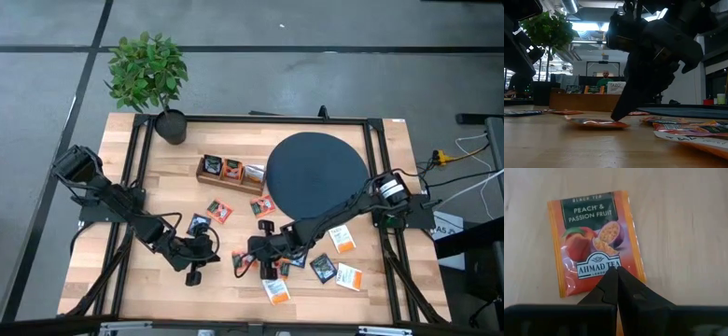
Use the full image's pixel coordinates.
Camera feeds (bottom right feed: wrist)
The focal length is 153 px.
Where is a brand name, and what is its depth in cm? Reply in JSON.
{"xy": [593, 269], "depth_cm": 11.3}
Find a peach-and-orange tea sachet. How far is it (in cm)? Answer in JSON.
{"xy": [593, 238], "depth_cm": 11.8}
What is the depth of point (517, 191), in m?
0.141
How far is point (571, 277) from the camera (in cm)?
11.3
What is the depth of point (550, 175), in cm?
14.2
